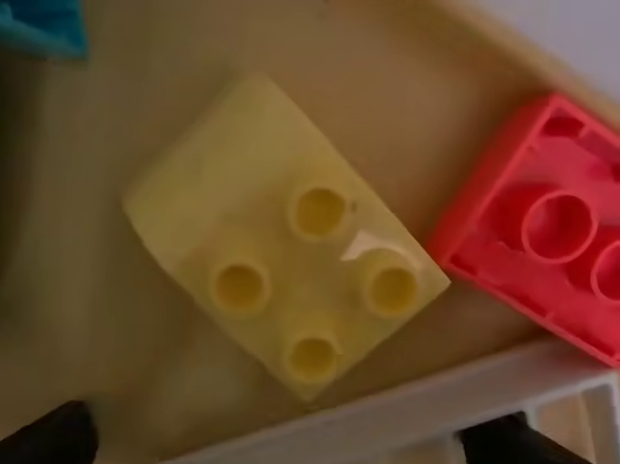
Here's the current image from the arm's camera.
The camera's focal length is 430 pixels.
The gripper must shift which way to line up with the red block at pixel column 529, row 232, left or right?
right

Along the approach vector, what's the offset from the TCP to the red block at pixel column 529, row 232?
approx. 0.005 m

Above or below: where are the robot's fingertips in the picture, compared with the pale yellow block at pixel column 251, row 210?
below

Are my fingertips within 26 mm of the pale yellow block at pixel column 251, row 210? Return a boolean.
false

